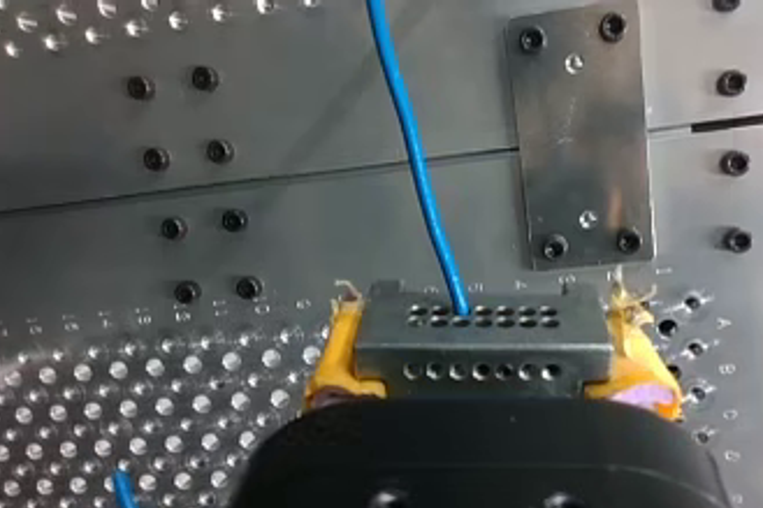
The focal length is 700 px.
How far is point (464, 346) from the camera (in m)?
0.114
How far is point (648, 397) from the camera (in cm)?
11.4
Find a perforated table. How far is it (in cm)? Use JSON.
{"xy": [107, 349], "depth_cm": 34.2}
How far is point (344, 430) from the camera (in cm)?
8.5
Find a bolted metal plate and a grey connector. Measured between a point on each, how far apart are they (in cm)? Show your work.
Bolted metal plate: pixel (578, 140), depth ≈ 29.6 cm
Grey connector: pixel (476, 332), depth ≈ 11.8 cm
Difference across the image ≈ 8.3 cm
Depth difference = 29.6 − 11.8 = 17.8 cm
Distance = √(difference across the image² + depth difference²) = √(8.3² + 17.8²) = 19.6 cm
